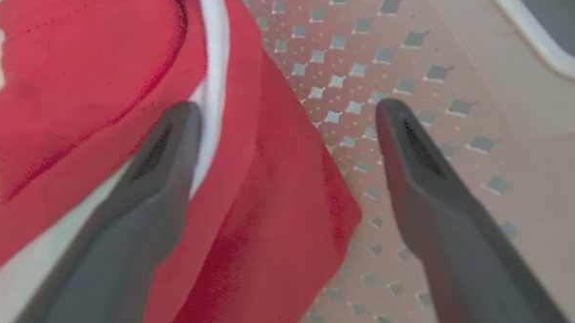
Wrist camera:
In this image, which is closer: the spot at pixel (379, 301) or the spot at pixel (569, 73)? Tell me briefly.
The nearer one is the spot at pixel (569, 73).
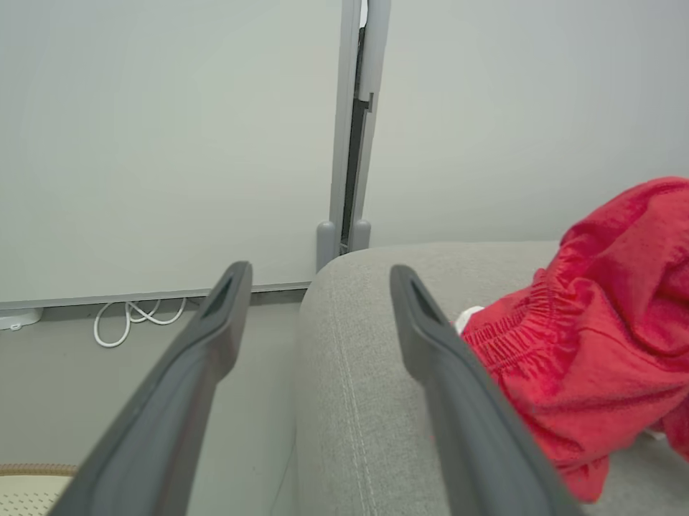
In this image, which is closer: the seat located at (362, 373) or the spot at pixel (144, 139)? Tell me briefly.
The nearer one is the seat located at (362, 373).
